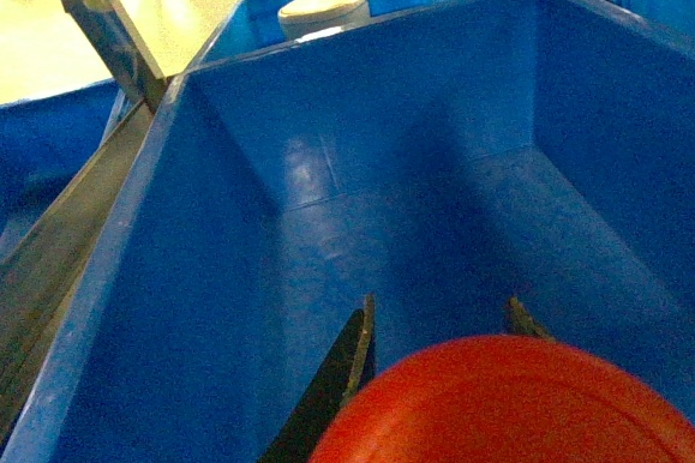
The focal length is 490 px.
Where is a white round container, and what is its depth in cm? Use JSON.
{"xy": [318, 11], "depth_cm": 73.0}
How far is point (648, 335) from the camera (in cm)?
34.3
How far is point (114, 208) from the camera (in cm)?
26.8
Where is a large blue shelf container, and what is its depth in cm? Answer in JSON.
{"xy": [540, 146], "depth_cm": 52.1}
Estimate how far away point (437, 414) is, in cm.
6.2
